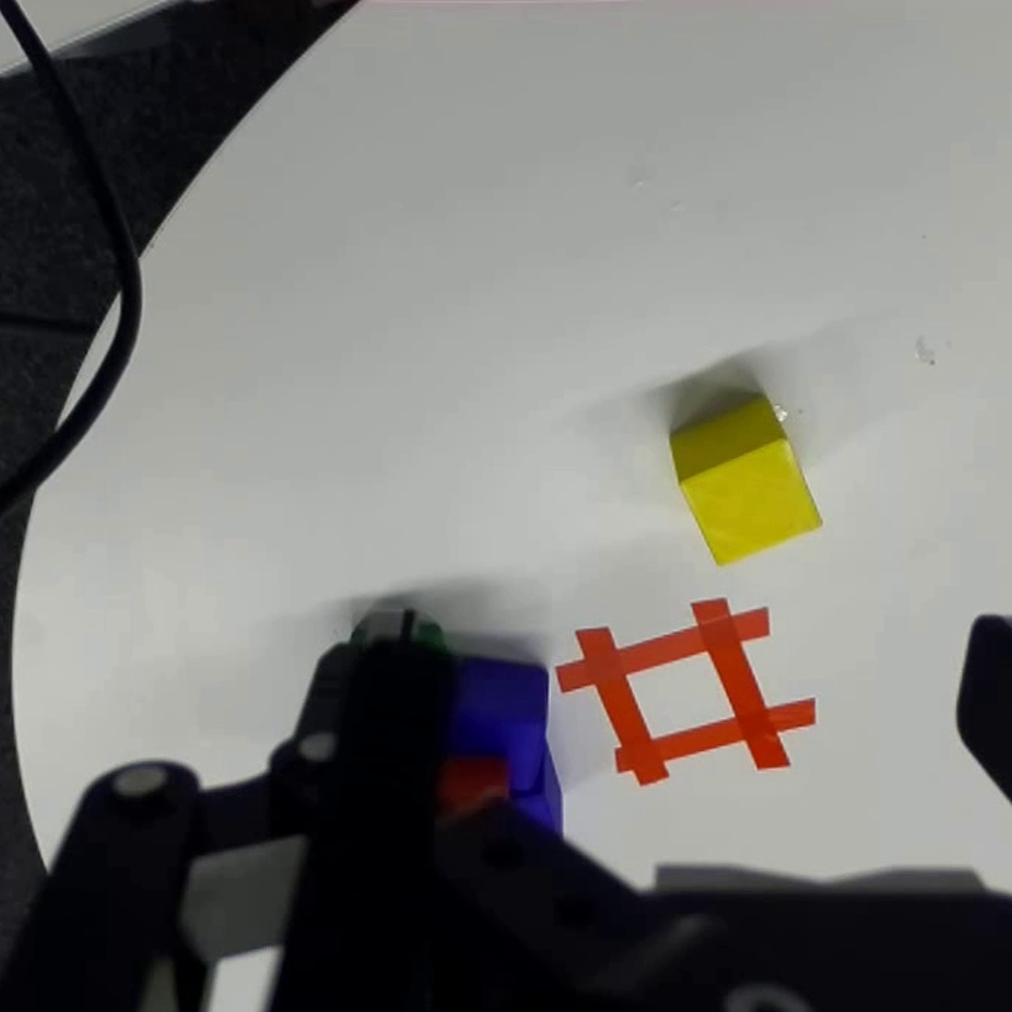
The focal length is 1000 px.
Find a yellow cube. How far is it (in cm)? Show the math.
Pixel: (735, 466)
Endpoints: (715, 418), (769, 546)
Size in pixels = √((769 − 715)² + (546 − 418)²) = 139 px
Physical size ≈ 6.4 cm
Depth = focal length × physical size ÷ size in pixels = 1000 × 6.4 ÷ 139 = 46.0 cm
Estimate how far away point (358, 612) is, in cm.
54.5
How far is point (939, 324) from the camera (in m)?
0.449
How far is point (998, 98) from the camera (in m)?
0.405
